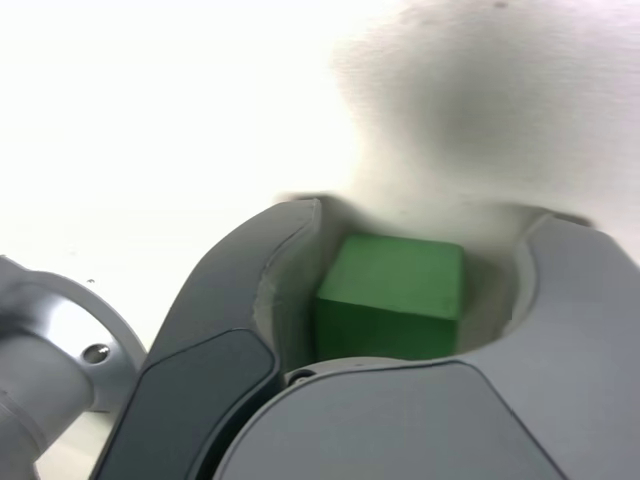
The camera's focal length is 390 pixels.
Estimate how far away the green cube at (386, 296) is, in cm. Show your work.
Actual size: about 4.1 cm
Edges: (316, 296), (462, 296)
Size in the image = 462 - 316 = 146 px
Depth = focal length * actual size / size in the image = 390 * 4.1 / 146 = 11.0 cm
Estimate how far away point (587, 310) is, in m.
0.07
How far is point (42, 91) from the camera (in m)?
0.16
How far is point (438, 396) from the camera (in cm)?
5.6
